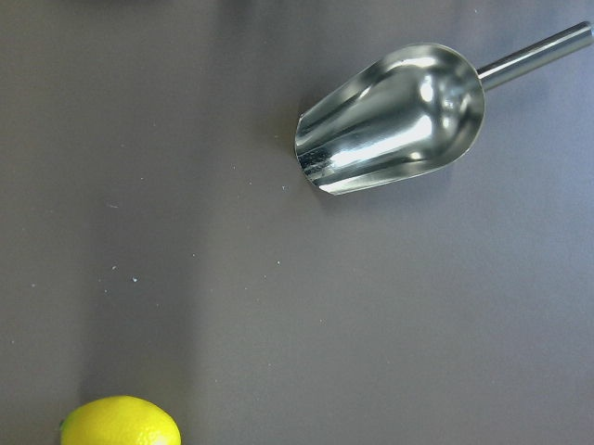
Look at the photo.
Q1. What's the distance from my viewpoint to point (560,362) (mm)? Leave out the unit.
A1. 384

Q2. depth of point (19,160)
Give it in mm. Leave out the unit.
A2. 341

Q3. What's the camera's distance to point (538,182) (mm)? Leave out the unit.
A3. 378

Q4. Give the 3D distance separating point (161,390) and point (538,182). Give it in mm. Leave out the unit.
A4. 370

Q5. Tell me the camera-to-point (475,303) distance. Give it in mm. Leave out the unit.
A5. 376

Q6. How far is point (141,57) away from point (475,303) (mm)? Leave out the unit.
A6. 350

